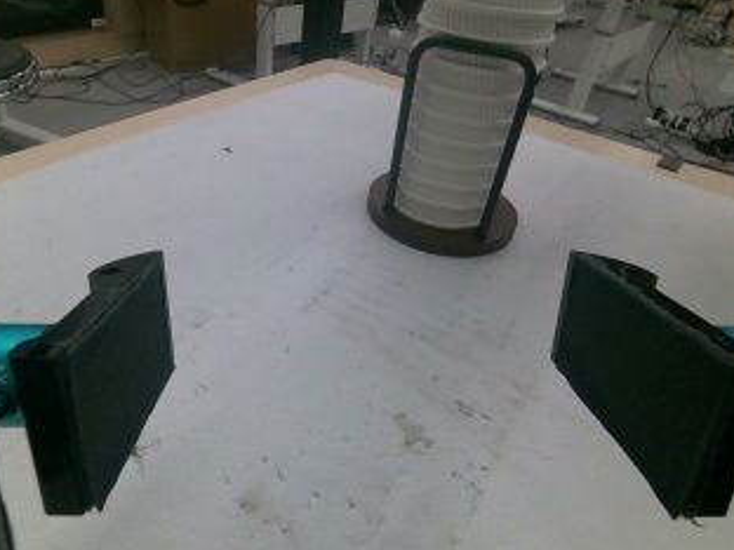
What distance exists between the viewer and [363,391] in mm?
243

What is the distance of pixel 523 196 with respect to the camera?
430 mm

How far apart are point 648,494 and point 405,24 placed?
4043mm

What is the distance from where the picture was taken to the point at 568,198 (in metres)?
0.439

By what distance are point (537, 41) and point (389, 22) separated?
3842 millimetres

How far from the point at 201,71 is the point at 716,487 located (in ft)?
9.048

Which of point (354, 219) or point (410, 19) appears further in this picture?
point (410, 19)

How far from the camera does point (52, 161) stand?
1.228 feet

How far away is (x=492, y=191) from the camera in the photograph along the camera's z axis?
326 mm

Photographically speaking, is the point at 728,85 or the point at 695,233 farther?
the point at 728,85

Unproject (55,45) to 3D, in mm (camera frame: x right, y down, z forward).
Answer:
(-1471, -1085, 2265)

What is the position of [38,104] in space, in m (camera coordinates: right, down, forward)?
(-1.325, -0.690, 1.933)

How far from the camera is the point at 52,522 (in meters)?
0.172

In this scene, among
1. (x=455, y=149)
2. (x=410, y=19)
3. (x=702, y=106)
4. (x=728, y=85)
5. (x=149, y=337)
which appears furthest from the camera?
(x=410, y=19)

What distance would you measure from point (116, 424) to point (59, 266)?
0.249 m

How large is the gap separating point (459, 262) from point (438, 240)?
20mm

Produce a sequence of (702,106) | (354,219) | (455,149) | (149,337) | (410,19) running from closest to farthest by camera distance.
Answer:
(149,337) → (455,149) → (354,219) → (702,106) → (410,19)

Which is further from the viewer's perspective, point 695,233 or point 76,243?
point 695,233

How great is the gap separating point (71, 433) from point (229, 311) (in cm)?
21.0

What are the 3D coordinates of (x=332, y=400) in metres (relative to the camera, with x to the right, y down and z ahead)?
(-0.016, 0.058, 0.236)

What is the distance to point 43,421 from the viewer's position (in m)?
0.064

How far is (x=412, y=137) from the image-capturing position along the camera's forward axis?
32.4 cm

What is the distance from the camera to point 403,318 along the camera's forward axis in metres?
0.288
